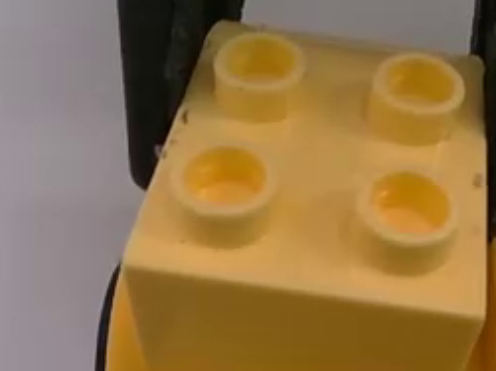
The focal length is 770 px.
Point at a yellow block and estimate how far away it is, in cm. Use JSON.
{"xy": [307, 247], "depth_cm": 7.0}
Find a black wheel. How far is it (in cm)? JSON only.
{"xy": [105, 320], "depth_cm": 9.5}
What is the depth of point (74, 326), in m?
0.122
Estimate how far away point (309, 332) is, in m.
0.071
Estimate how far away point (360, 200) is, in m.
0.070
